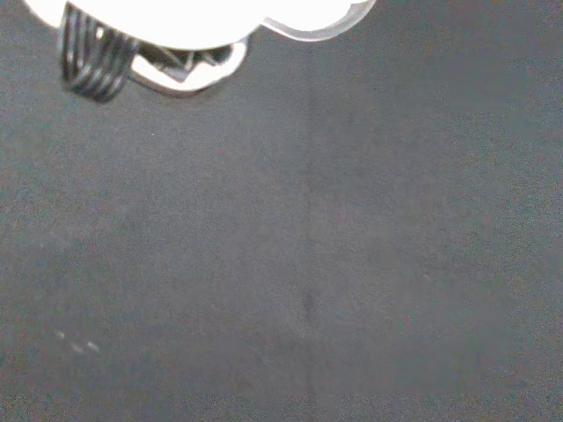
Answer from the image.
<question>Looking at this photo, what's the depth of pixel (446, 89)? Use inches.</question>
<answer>about 15.3 in</answer>
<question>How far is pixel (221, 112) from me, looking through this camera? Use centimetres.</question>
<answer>about 32.1 cm</answer>
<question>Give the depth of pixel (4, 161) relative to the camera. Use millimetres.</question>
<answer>about 268 mm</answer>
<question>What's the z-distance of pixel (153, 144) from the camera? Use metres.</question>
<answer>about 0.296 m</answer>
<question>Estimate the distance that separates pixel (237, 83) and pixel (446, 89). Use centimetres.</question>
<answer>about 15.4 cm</answer>
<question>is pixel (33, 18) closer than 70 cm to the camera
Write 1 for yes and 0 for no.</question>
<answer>1</answer>
